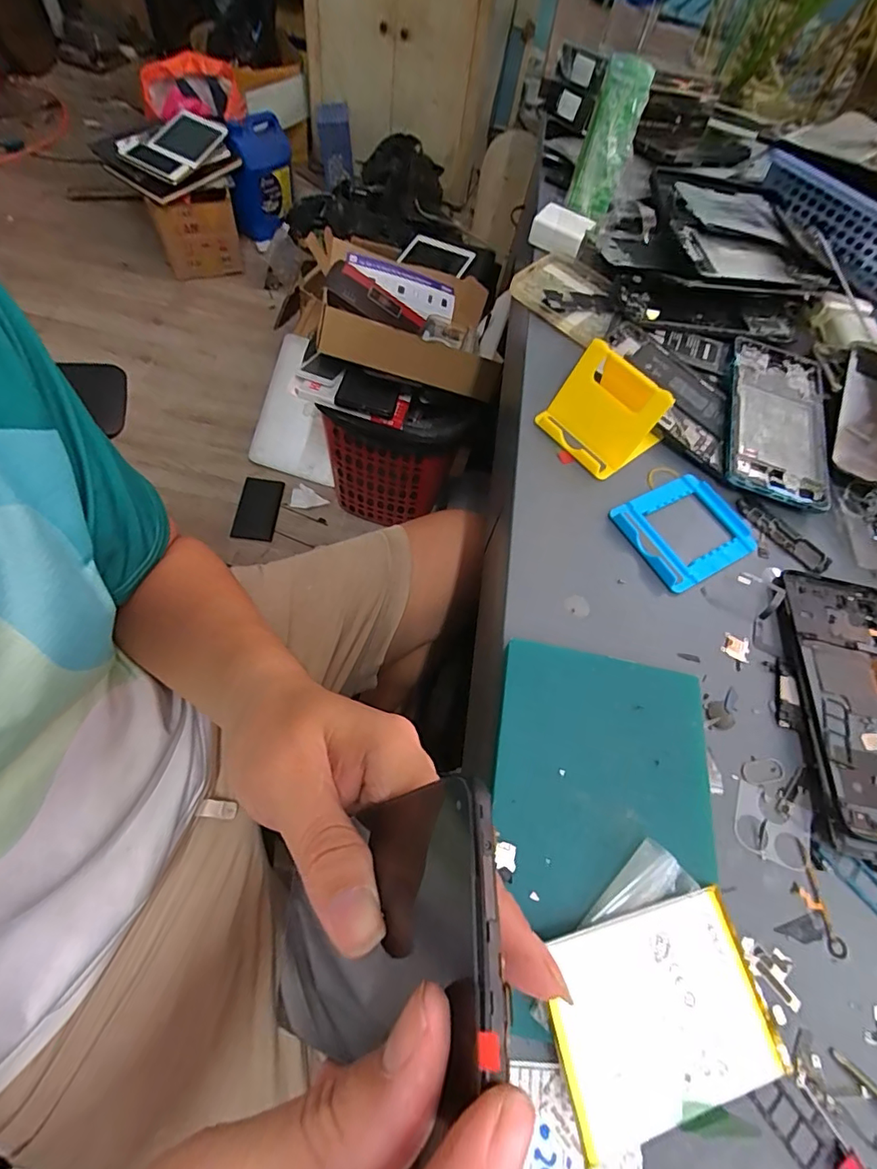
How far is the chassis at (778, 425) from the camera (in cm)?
39.1
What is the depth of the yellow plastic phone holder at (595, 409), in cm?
35.5
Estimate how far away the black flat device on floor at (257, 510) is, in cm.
117.3
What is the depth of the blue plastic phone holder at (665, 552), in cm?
34.3
